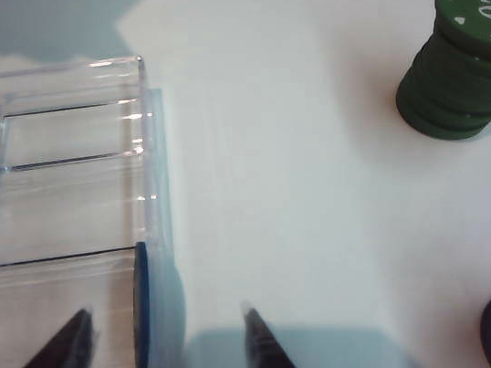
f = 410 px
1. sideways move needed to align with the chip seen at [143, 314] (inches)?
0.5 left
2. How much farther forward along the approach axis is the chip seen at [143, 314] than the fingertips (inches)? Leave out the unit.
0.8
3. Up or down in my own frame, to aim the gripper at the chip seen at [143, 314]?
down
